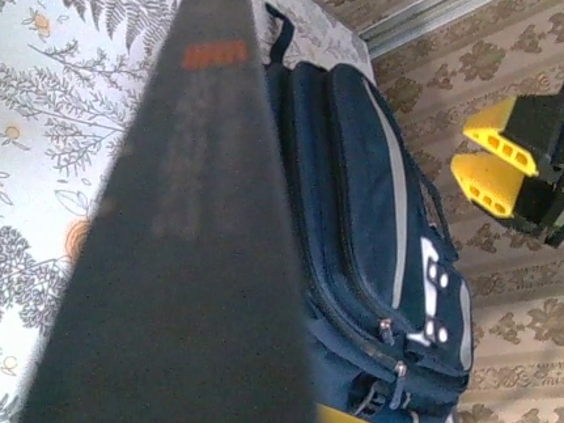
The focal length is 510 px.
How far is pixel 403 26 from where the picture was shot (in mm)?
920

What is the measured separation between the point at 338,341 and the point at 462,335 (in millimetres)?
272

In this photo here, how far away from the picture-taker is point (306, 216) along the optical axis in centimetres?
37.0

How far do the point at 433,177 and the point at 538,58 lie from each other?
0.23 meters

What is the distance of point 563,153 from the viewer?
1.185ft

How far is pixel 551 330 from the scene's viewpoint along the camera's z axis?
29.86 inches

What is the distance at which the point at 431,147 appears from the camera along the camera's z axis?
89.4 cm

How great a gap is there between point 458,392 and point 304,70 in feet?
1.29

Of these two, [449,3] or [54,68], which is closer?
[54,68]

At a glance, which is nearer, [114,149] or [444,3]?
[114,149]

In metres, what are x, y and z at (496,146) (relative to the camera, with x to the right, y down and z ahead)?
(0.155, -0.047, 0.386)

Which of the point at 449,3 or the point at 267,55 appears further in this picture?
the point at 449,3

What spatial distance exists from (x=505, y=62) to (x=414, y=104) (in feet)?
0.50

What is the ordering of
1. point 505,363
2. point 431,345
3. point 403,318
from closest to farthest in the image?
1. point 403,318
2. point 431,345
3. point 505,363

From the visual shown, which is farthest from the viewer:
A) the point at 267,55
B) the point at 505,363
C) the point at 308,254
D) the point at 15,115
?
the point at 505,363

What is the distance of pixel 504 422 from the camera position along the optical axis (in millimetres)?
783

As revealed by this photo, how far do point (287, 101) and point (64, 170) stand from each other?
0.18 meters

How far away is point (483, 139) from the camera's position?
38.8 centimetres

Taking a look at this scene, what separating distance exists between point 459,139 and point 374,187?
1.671 ft

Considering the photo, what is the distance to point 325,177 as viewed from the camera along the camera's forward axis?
40.3 centimetres

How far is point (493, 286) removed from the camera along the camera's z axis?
808mm

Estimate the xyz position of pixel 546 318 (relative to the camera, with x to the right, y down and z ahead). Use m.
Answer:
(0.381, 0.156, 0.763)

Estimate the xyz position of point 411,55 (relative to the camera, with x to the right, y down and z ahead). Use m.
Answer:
(0.228, -0.276, 0.936)
